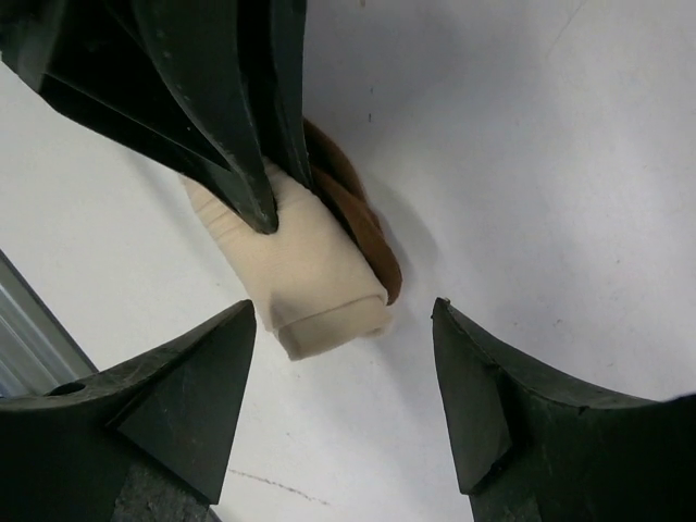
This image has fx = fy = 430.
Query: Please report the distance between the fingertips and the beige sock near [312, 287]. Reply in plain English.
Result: The distance separating the beige sock near [312, 287] from the fingertips is 1.3 cm.
